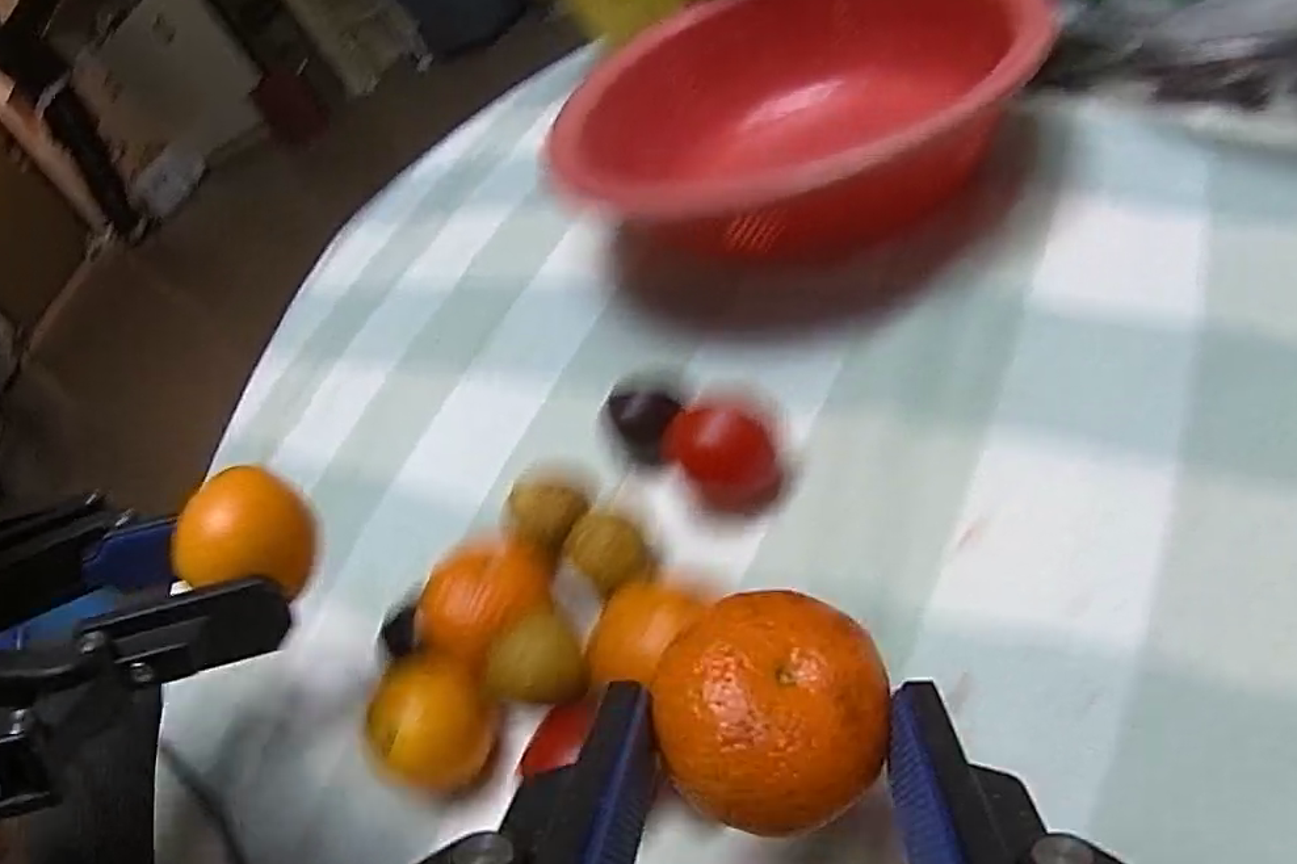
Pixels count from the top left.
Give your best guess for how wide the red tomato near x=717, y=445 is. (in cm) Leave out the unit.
3.2
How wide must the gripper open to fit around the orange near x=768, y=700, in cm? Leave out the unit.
3.6
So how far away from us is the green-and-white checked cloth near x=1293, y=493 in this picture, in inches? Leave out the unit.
6.8
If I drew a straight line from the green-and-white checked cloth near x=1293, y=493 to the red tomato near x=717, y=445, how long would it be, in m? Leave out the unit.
0.152
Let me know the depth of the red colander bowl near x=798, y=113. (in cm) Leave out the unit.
33.5
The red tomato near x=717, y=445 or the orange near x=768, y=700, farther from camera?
red tomato
